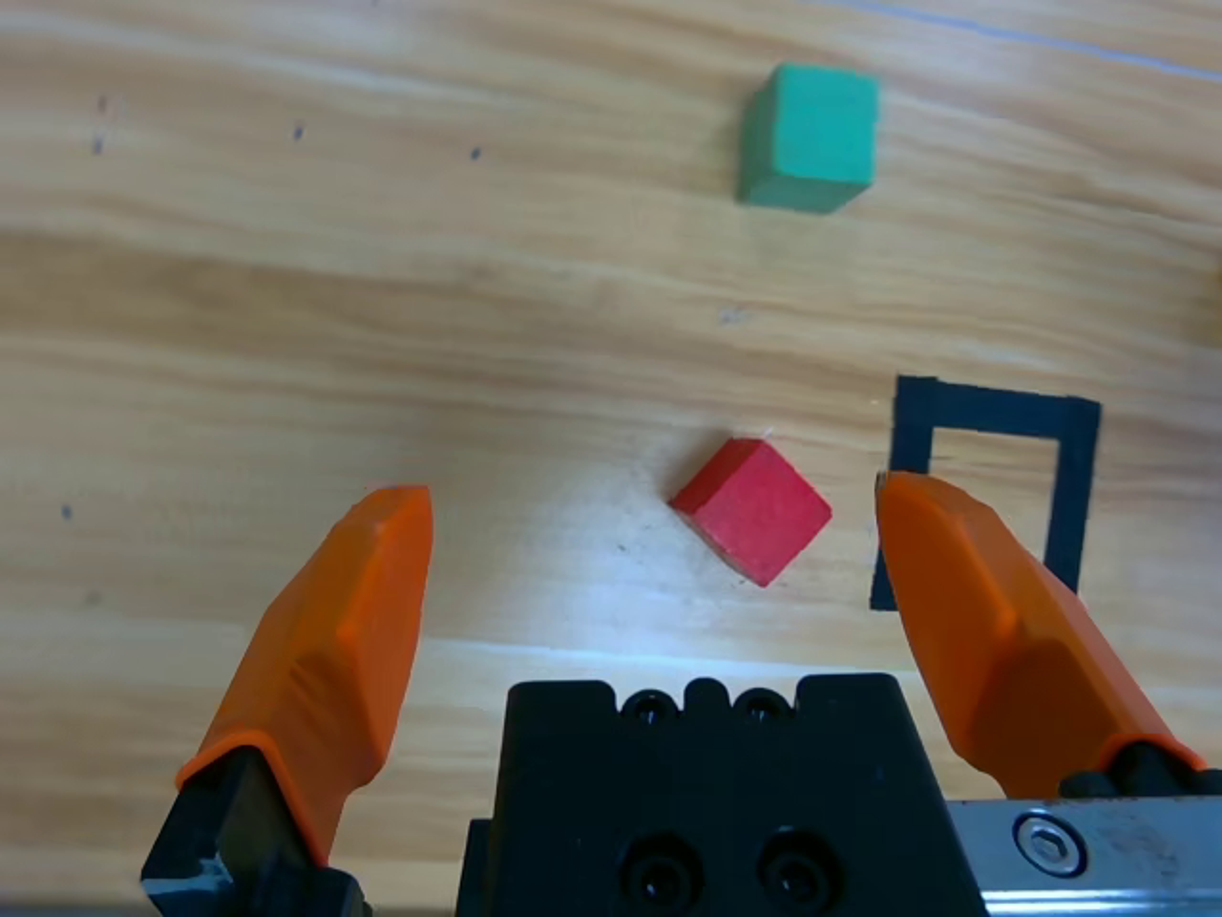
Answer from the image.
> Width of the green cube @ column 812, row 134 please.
approx. 5.6 cm
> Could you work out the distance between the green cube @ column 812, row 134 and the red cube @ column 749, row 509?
approx. 13.9 cm
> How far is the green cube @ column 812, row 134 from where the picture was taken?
approx. 27.3 cm
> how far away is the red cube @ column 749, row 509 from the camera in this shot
approx. 27.6 cm
